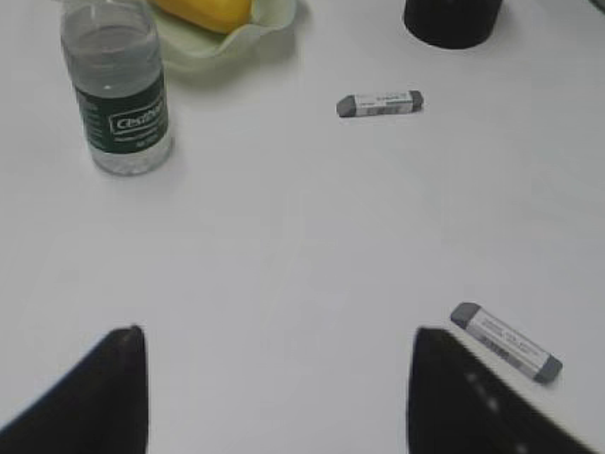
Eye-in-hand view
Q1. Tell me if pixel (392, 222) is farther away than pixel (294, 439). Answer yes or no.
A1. yes

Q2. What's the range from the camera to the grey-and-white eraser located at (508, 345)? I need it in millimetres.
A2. 419 millimetres

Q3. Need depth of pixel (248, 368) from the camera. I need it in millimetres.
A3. 406 millimetres

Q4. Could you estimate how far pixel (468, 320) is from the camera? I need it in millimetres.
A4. 428 millimetres

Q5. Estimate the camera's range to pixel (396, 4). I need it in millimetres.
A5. 626 millimetres

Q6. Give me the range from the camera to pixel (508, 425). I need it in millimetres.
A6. 89 millimetres

